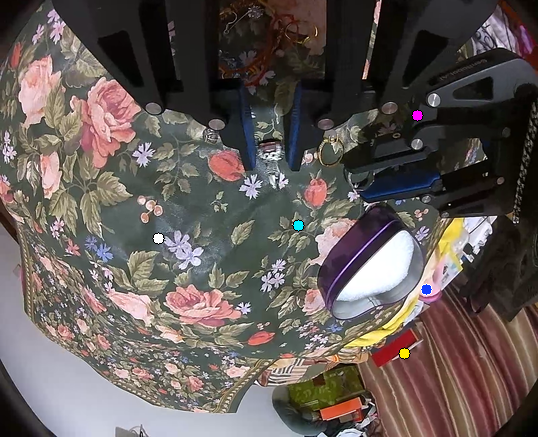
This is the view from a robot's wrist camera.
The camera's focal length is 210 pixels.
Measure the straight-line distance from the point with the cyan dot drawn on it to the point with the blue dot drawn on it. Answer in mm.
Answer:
565
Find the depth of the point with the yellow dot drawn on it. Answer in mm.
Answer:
779
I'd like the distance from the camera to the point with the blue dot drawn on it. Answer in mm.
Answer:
459
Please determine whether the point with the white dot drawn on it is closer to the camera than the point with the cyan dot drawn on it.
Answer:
Yep.
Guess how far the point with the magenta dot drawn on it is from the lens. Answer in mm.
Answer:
75
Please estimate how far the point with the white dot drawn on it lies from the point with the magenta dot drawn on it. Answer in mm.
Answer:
164
